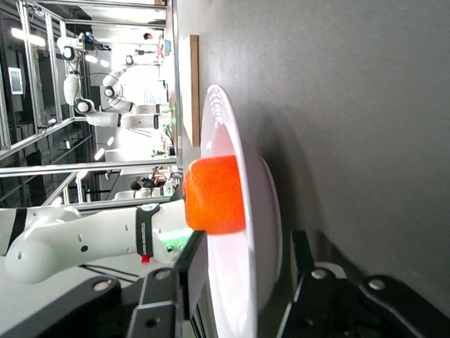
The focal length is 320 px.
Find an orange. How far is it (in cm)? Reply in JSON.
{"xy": [215, 194], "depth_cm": 22.5}
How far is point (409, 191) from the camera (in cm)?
10.3
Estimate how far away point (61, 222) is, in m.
0.737
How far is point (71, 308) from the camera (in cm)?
9.8
